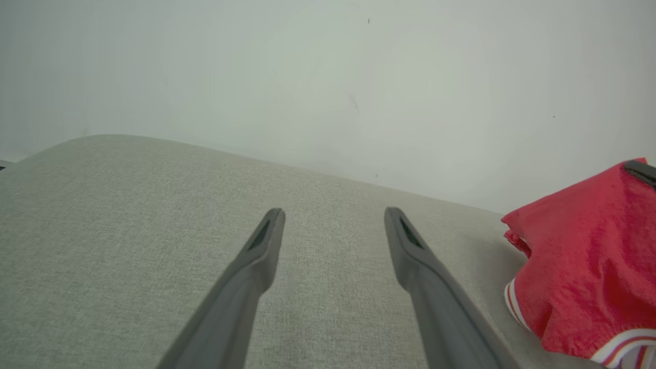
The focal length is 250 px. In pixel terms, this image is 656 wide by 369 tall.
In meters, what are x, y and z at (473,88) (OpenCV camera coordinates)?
(0.352, -0.260, 0.599)

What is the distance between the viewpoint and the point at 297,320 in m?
0.174

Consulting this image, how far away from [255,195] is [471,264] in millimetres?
258

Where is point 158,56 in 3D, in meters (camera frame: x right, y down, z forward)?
(-0.357, -0.292, 0.510)

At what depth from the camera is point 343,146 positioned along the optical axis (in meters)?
0.639

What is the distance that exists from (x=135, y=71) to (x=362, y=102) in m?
0.503

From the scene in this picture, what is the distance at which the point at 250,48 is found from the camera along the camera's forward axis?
519mm

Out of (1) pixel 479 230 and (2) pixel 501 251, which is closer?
(2) pixel 501 251

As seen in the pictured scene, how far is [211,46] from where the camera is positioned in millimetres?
510

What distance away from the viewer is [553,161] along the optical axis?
0.714 m

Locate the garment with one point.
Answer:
[584,267]

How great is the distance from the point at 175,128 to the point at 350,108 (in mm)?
418

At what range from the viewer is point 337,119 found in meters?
0.604

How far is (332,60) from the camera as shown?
1.786 feet

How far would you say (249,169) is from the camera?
34.1cm

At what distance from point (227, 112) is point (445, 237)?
0.522 meters

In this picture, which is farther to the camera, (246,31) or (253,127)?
(253,127)

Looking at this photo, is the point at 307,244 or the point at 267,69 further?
the point at 267,69
